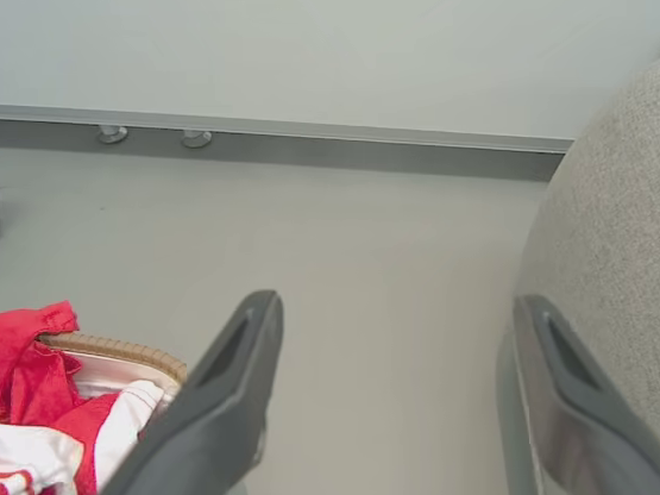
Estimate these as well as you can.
Is the spot at pixel (x=570, y=458) more distant from the camera than 0.043 m? Write 1 for yes and 0 for no.

1

How far into the scene is the spot at pixel (x=602, y=286), counting from the camera?

It's about 0.289 m away.

Does the spot at pixel (x=213, y=33) fall at a range of less than 0.3 m from the camera? Write 1 for yes and 0 for no.

0

